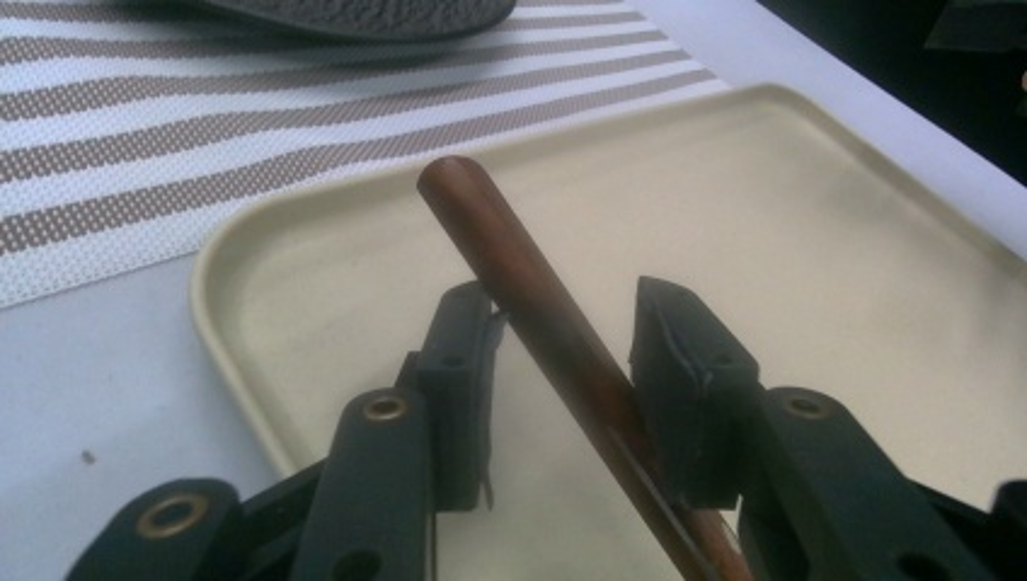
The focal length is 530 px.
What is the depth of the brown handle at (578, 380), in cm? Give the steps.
Physical span ~ 1.1 cm
Opposite edges: (558, 394), (612, 357)
Span in pixels = sqrt((612 - 558)**2 + (394 - 357)**2) = 65 px
Depth = focal length * physical span / span in pixels = 530 * 1.1 / 65 = 9.0 cm
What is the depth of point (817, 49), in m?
0.494
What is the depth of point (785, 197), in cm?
27.1
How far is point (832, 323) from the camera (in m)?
0.215
